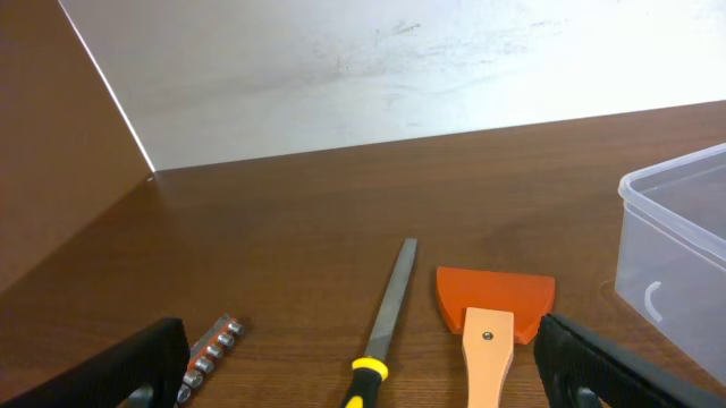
Scanning the photo from the right edge inward, does the socket bit rail near column 210, row 347 show up later than the orange scraper near column 491, row 315? Return JSON. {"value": "yes"}
If this photo were printed as a transparency, would the orange scraper near column 491, row 315 appear on the right or left when viewed face-up? Return JSON. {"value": "right"}
For an arm entering from the right edge of the camera's view, which of the black-yellow handle near column 365, row 383 or the socket bit rail near column 210, row 347 is first in line? Return JSON. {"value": "the black-yellow handle"}
If y increases upward from the bottom of the image, is the y of the black-yellow handle near column 365, row 383 minus the y of the orange scraper near column 491, row 315 positive or negative? Return JSON. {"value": "negative"}
